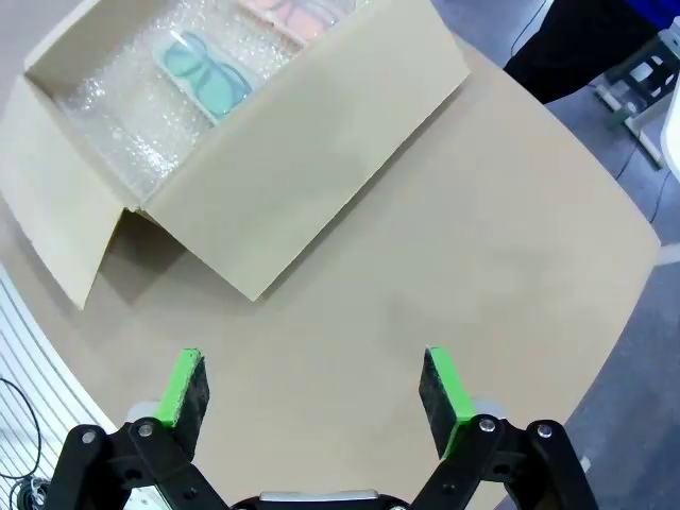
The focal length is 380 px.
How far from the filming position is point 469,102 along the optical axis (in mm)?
390

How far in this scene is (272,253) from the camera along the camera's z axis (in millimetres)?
325

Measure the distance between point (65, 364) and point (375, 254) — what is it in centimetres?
36.1

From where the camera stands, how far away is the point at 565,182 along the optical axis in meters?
0.383

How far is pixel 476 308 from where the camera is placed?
35.9 centimetres

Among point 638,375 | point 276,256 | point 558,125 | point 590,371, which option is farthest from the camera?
point 638,375

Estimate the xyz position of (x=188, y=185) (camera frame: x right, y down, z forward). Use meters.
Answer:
(-0.117, -0.059, 0.275)

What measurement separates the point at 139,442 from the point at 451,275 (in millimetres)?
324

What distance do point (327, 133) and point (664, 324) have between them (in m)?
1.752

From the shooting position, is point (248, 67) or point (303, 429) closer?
point (303, 429)

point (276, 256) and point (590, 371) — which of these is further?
point (590, 371)

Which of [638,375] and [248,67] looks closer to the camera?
[248,67]

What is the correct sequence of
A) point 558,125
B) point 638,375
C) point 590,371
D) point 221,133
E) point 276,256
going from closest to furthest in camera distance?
point 221,133
point 276,256
point 590,371
point 558,125
point 638,375

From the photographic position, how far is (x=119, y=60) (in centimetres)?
36.3

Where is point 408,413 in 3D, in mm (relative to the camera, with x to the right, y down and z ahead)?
(64, 144, 342)

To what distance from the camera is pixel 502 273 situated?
36.5 centimetres

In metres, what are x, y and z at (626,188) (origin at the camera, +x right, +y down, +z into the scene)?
(1.257, -0.323, 1.341)

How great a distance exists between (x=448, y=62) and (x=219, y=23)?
0.271m

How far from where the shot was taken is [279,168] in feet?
1.007

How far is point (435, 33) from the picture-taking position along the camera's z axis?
339 mm

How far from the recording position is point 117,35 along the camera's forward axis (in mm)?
346

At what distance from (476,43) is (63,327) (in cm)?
175.2

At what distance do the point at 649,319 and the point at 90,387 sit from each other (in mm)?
1826
